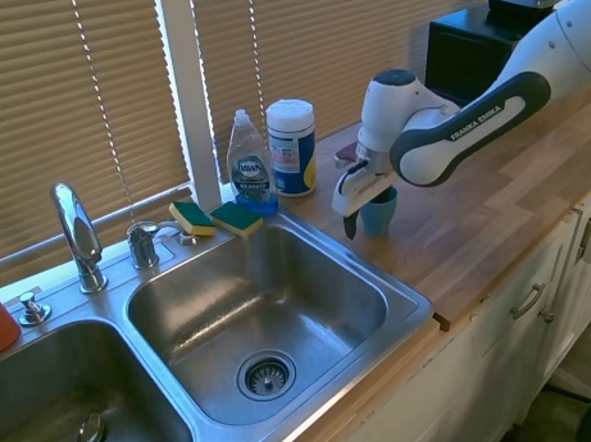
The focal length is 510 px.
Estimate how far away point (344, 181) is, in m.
0.893
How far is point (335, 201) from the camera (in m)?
0.931
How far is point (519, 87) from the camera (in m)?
0.696
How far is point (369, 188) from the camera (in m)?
0.952
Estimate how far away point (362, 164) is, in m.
0.914
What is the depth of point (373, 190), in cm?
96.7
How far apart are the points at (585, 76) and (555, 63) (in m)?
0.047
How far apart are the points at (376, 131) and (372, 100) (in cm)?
5.4
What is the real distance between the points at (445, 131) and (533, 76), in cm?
14.0
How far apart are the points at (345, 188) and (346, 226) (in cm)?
13.4
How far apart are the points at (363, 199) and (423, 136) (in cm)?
22.7
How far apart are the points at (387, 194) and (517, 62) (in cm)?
41.5
